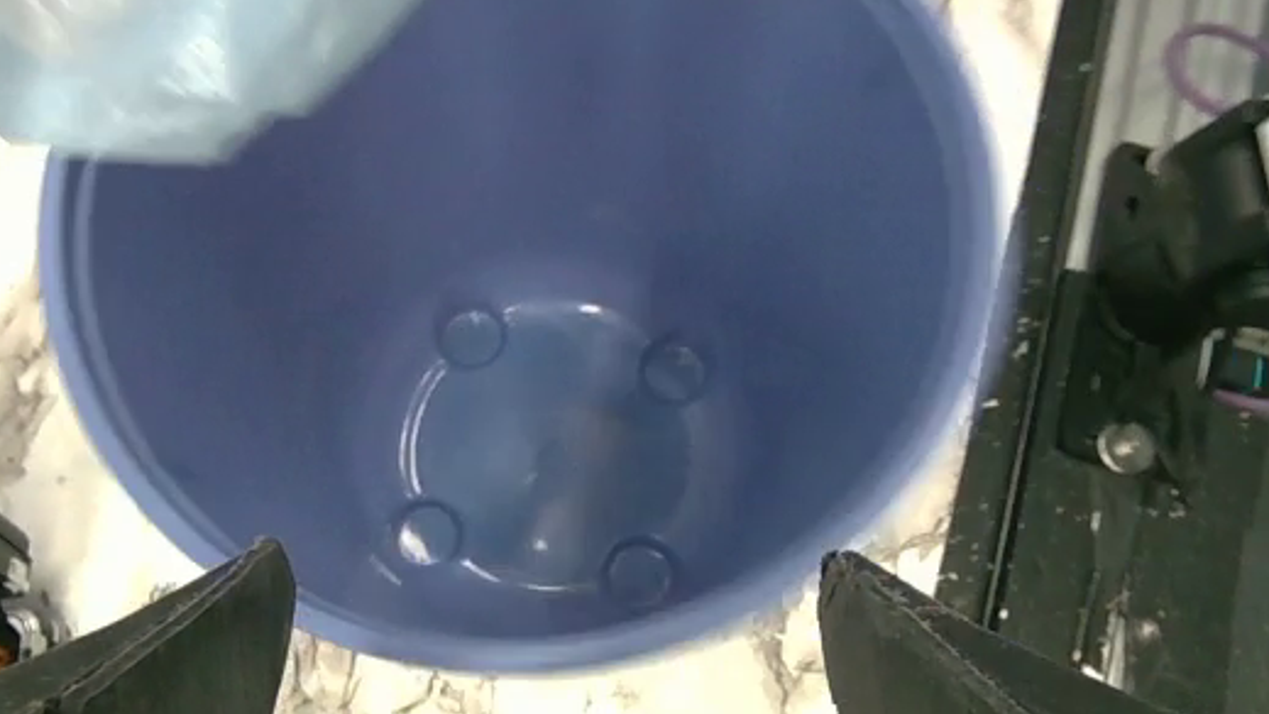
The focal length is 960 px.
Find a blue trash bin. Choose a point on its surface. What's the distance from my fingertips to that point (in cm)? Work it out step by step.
Where the fingertips would meet: pixel (552, 577), depth: about 14.9 cm
Blue trash bin: pixel (578, 328), depth: about 50.7 cm
Forward = object depth - fingertip depth = 50.7 - 14.9 = 35.8 cm
Right of the fingertips: about -0.2 cm
Down from the fingertips: about -8.6 cm
Total distance = sqrt(forward^2 + right^2 + down^2) = sqrt(35.8^2 + (-0.2)^2 + (-8.6)^2) = 36.8 cm
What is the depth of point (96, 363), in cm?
22.8
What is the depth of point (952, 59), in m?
0.27
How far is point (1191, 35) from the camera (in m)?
0.59
